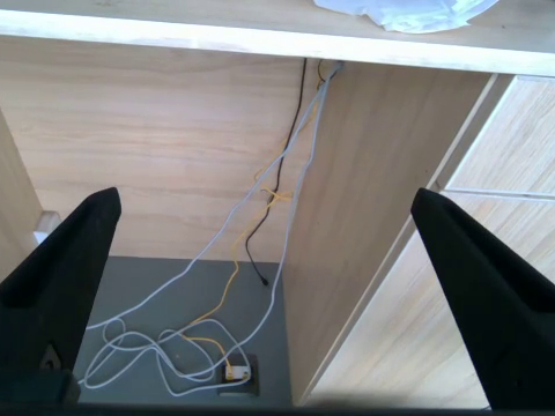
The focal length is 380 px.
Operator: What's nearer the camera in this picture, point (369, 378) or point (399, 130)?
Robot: point (399, 130)
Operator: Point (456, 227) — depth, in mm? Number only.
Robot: 113
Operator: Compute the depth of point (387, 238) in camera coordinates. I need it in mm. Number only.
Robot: 567
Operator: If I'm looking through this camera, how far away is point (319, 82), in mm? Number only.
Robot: 871
